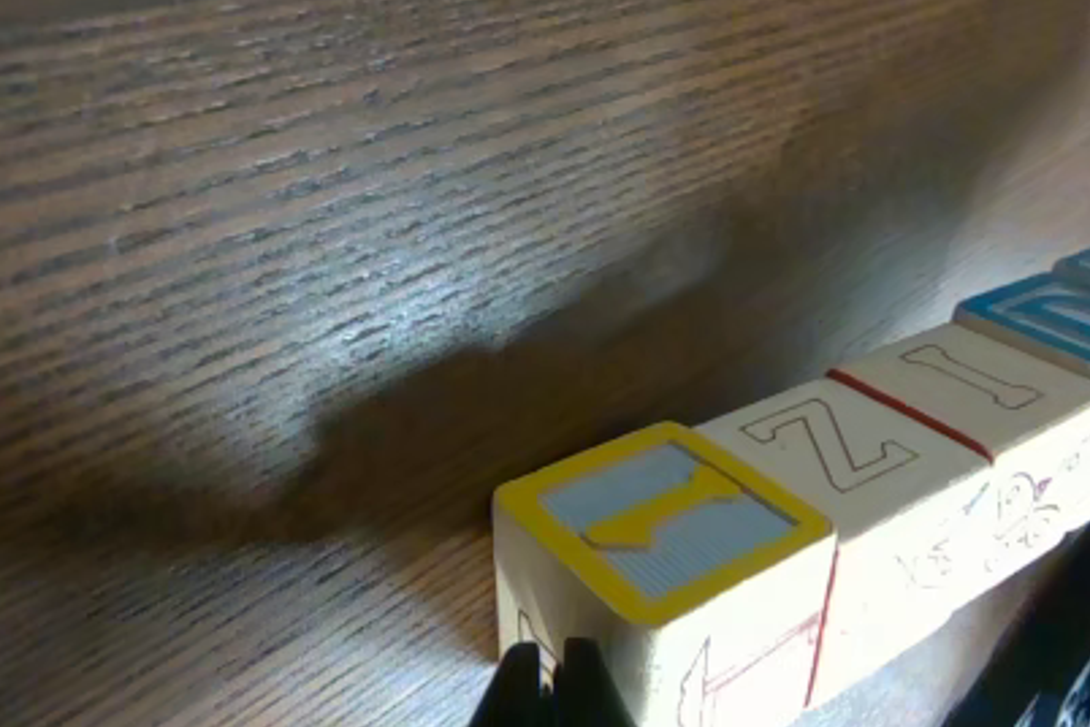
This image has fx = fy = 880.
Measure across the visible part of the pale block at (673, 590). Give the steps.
Real size ≈ 4.2 cm
Endpoints: (535, 474), (805, 701)
Size in the image = √((805 − 535)² + (701 − 474)²) = 353 px
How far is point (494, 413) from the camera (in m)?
0.100
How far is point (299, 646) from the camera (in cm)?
9.1
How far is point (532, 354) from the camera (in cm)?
10.1
